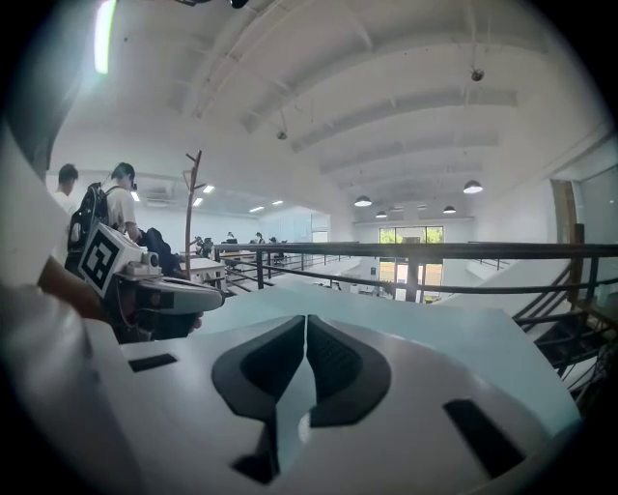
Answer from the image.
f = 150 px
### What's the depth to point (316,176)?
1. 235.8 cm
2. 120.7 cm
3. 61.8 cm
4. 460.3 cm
4. 460.3 cm

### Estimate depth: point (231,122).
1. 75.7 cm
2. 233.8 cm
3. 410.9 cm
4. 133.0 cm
2. 233.8 cm

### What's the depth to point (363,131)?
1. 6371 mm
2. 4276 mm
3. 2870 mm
3. 2870 mm

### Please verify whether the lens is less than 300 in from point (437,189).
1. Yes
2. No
1. Yes

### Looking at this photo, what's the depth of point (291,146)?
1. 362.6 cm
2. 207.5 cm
1. 362.6 cm

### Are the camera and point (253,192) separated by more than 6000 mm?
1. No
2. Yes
1. No

